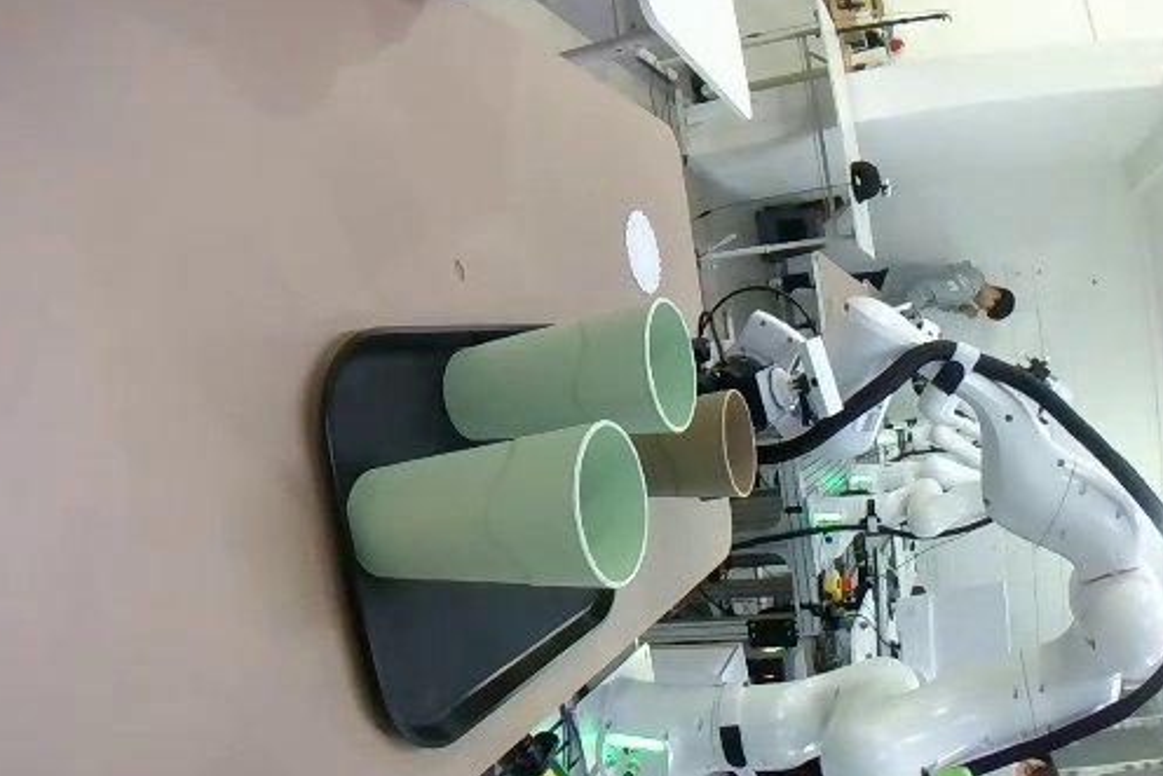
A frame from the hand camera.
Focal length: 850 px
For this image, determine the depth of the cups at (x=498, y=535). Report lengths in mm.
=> About 424 mm
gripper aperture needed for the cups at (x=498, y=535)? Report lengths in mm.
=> About 75 mm
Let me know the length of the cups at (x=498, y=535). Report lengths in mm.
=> About 173 mm
